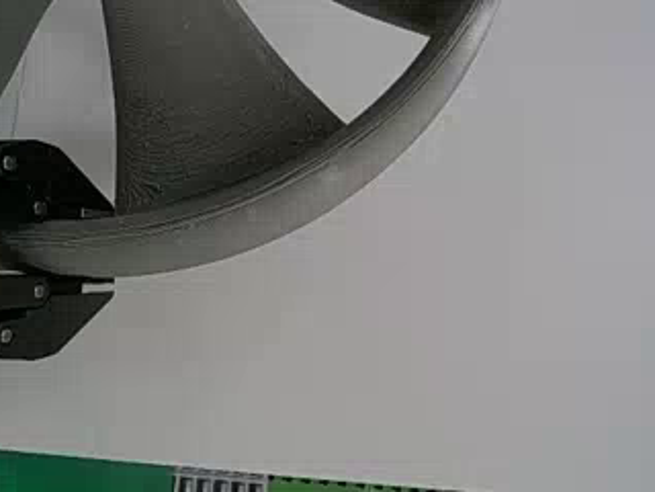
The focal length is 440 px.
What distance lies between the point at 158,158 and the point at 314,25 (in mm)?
343

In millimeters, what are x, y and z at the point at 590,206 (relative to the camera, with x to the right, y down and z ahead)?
(235, -36, 415)

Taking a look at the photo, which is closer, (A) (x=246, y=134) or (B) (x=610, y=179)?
(A) (x=246, y=134)

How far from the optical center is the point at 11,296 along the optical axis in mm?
102

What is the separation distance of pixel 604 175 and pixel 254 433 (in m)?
0.388

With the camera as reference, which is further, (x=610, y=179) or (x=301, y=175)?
(x=610, y=179)

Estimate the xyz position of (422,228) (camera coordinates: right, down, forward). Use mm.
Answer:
(84, -15, 403)

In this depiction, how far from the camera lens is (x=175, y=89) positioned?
0.136 meters

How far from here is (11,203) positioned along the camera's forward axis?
0.106m

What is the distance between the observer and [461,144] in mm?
415

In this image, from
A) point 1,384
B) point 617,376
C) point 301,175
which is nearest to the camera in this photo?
point 301,175

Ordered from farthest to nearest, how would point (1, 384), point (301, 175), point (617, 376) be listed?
point (617, 376)
point (1, 384)
point (301, 175)

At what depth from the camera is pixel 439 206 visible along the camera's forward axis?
40.7 centimetres

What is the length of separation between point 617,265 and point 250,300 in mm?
326

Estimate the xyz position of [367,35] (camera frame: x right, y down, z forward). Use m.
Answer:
(0.037, -0.198, 0.422)

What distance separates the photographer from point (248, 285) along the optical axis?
38.7cm

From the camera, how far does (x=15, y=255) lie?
10.9 centimetres

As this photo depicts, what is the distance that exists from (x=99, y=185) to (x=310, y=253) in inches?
8.02

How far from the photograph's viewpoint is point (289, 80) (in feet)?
0.456

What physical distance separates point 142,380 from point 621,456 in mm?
415

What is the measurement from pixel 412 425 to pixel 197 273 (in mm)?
228

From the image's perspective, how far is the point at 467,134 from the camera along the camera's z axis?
416 mm

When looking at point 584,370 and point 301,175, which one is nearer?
point 301,175
